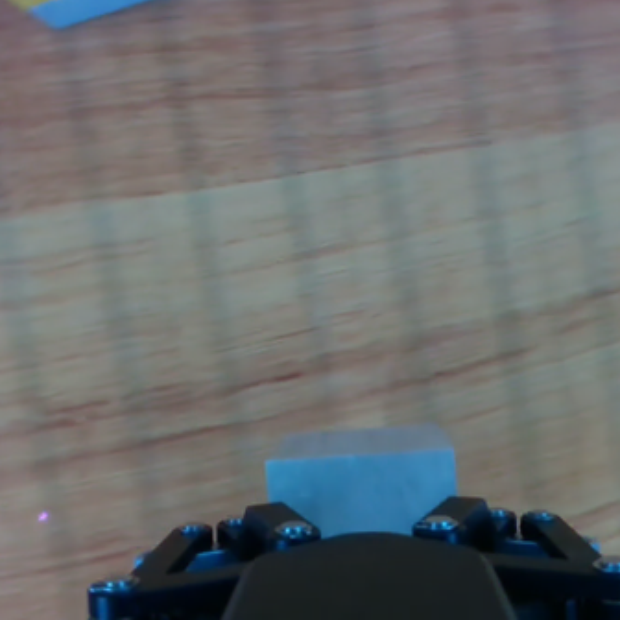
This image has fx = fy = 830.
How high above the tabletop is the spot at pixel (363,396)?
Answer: approximately 0.0 centimetres
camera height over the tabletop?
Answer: approximately 35.1 centimetres
